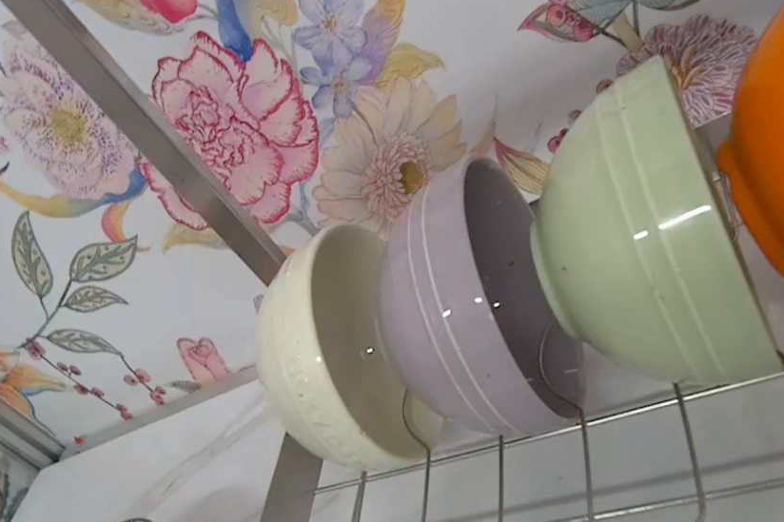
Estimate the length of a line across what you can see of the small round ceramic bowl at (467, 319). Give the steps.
Real size ≈ 9.7 cm
Edge pixels: (425, 186), (513, 436)
Size in the image = √((513 − 425)² + (436 − 186)²) = 265 px
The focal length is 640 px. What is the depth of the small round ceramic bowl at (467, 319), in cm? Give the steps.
Depth = focal length × real size / size in the image = 640 × 9.7 / 265 = 23.4 cm
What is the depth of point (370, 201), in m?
0.477
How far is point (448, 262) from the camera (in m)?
0.228
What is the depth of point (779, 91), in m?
0.192
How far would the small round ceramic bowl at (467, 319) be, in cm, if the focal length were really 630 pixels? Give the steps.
Depth = focal length × real size / size in the image = 630 × 9.7 / 265 = 23.1 cm
